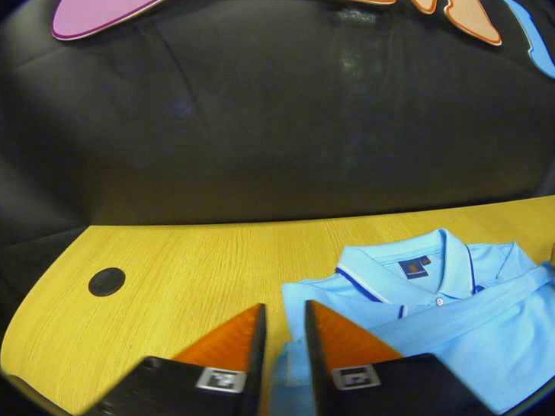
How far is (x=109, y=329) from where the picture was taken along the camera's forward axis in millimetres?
173

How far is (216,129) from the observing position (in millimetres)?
254

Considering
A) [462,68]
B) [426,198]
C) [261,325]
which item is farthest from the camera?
[426,198]

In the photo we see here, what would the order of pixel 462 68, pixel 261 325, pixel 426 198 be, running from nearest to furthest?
pixel 261 325, pixel 462 68, pixel 426 198

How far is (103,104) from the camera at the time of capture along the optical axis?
0.720 ft

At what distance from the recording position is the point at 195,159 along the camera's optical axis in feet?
0.898

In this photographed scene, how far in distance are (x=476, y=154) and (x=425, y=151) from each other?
10.9 cm

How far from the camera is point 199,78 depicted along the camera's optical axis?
0.218 m

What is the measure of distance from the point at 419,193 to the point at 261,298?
27.0 centimetres

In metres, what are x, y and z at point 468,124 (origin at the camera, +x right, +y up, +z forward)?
(0.270, 0.134, 0.247)

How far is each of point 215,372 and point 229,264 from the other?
20.5cm

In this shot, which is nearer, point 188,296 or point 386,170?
point 188,296

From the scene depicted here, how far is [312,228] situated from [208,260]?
0.142m

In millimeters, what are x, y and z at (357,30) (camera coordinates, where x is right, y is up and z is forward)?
(86, 221, 188)

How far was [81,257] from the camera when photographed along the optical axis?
0.278 metres

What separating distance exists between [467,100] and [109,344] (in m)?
0.532

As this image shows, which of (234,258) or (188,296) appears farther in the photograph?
(234,258)

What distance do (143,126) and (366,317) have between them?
1.079 feet

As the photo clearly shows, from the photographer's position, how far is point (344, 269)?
23.4 cm

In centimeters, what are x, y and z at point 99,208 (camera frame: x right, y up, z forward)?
(-28.0, -0.2, 31.0)

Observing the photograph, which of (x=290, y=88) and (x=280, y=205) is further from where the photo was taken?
(x=280, y=205)

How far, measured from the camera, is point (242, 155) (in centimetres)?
27.4

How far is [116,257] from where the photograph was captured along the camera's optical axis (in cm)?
27.9
